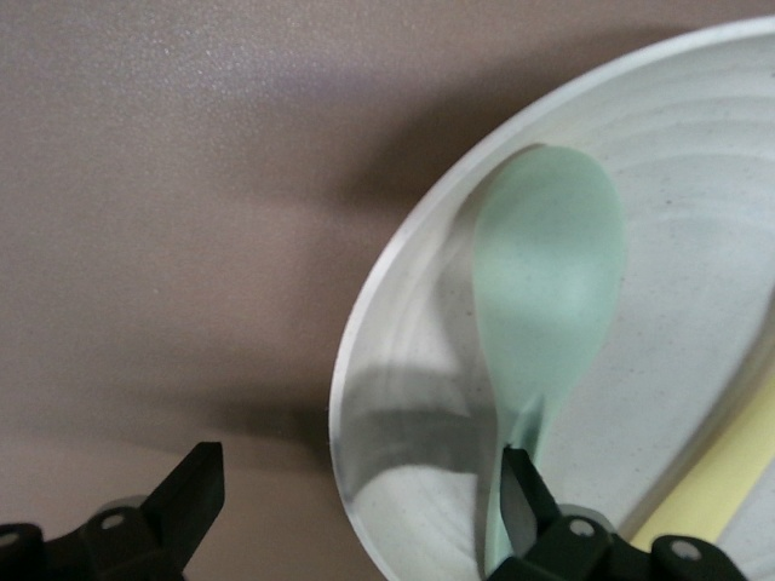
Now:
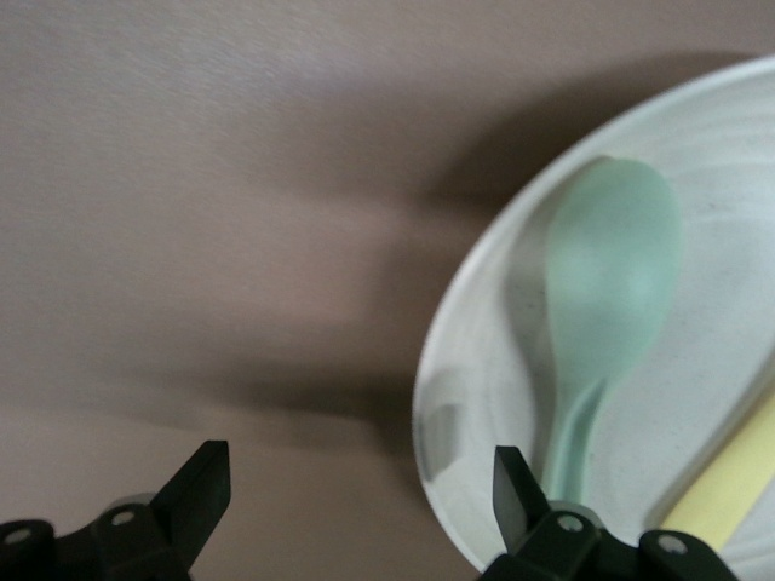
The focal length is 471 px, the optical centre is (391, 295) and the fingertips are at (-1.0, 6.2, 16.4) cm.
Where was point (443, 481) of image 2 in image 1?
[373, 507]
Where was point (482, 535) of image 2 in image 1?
[420, 565]
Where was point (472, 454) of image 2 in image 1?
[408, 477]
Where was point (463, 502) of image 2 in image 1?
[397, 529]
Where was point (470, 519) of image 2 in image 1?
[405, 547]
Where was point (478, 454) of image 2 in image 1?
[416, 477]
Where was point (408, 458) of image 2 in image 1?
[333, 482]
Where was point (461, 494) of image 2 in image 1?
[396, 520]
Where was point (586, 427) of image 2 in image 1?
[532, 448]
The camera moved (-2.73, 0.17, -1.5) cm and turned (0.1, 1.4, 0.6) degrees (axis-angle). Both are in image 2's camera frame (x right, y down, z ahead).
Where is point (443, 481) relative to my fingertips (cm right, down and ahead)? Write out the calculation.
Same point in image 1: (373, 507)
Lens distortion: small
With the camera's turn undone = (373, 507) rotated by (-0.1, -1.4, -0.6) degrees = (364, 508)
Parallax in x = 364 − 443 = -79 px
Pixels from centre = 364 − 391 = -27 px
Depth = (focal length × move right − pixels from centre × move ahead) / parallax = (471 × (-2.73) − (-27) × (-1.5)) / (-79) = (-1285.83 − 40.5) / (-79) = -1326.33 / (-79) = 16.8 cm
Right of the camera = (x − centre x) × depth / focal length = (443 − 391) × 16.8 / 471 = 1.9 cm
Down from the camera = (y − centre y) × depth / focal length = (481 − 295) × 16.8 / 471 = 6.6 cm
Offset = (right, down, depth) − fingertips = (1.9, 6.6, 16.8) − (-1.0, 6.2, 16.4) = (2.9, 0.4, 0.4) cm
Between the fingers? maybe
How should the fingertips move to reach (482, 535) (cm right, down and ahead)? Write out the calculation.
Same point in image 1: (420, 565)
Lens distortion: small
With the camera's turn undone = (420, 565) rotated by (-0.1, -1.4, -0.6) degrees = (411, 565)
Parallax in x = 411 − 482 = -71 px
Pixels from centre = 411 − 391 = 20 px
Depth = (focal length × move right − pixels from centre × move ahead) / parallax = (471 × (-2.73) − 20 × (-1.5)) / (-71) = (-1285.83 − (-30)) / (-71) = -1255.83 / (-71) = 17.7 cm
Right of the camera = (x − centre x) × depth / focal length = (482 − 391) × 17.7 / 471 = 3.4 cm
Down from the camera = (y − centre y) × depth / focal length = (535 − 295) × 17.7 / 471 = 9.0 cm
Offset = (right, down, depth) − fingertips = (3.4, 9.0, 17.7) − (-1.0, 6.2, 16.4) = (4.4, 2.8, 1.3) cm
Between the fingers? no
